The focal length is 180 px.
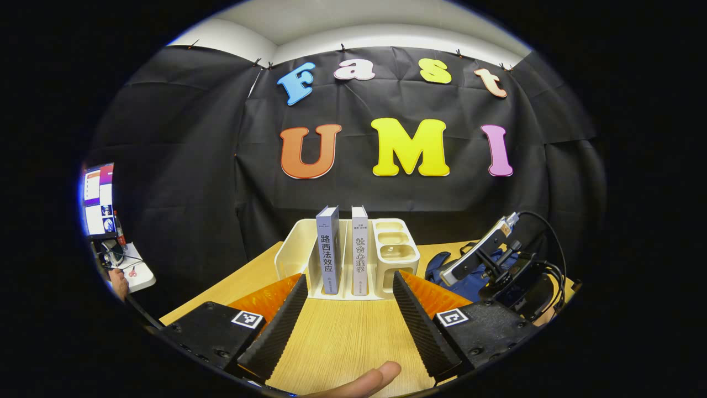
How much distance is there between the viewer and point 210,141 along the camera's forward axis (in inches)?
25.02

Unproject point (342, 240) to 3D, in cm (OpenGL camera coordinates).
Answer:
(-3.5, -14.9, -57.1)

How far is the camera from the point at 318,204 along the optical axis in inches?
31.32

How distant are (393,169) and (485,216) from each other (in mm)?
541

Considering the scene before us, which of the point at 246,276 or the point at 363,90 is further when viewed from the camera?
the point at 363,90

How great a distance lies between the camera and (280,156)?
0.804 m

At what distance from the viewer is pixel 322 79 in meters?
0.752

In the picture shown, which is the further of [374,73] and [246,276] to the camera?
[374,73]

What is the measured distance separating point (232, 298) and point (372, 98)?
1.072 m

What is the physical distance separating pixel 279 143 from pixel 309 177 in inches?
10.72

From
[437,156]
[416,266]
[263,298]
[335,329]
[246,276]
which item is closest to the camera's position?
[263,298]

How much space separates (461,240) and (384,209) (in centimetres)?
43.8

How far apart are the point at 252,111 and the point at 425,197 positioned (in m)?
1.092

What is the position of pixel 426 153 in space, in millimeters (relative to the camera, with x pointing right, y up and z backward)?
(333, 243, -712)

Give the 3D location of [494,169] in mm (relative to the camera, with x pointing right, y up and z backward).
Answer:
(678, 171, -620)

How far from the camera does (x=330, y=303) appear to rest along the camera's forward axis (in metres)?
0.366

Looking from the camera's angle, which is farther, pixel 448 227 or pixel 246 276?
pixel 448 227

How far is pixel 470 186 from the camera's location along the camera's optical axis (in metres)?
0.679

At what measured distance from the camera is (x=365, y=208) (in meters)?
0.767

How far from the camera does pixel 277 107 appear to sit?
0.792m

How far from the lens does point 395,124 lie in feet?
2.386

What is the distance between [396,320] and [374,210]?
0.535 m

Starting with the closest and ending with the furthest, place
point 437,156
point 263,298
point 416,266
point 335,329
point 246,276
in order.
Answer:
point 263,298, point 335,329, point 416,266, point 246,276, point 437,156
